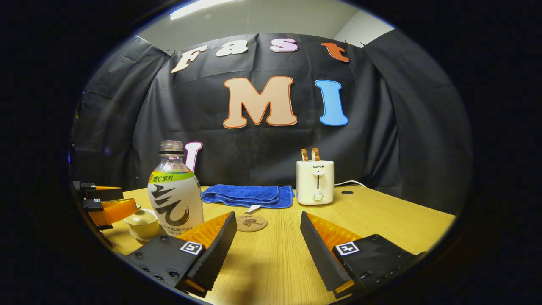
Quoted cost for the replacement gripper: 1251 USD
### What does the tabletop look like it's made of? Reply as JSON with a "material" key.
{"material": "light wood or wood-look laminate"}

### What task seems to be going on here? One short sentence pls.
It looks like a tabletop manipulation setup, possibly for handling bread in a toaster.

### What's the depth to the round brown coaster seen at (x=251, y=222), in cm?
30.1 cm

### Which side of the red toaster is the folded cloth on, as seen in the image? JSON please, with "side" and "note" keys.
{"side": "left", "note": "the toaster is white, not red"}

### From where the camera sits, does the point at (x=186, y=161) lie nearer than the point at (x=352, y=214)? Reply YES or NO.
NO

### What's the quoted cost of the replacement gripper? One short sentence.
The replacement gripper is quoted at 1251 USD.

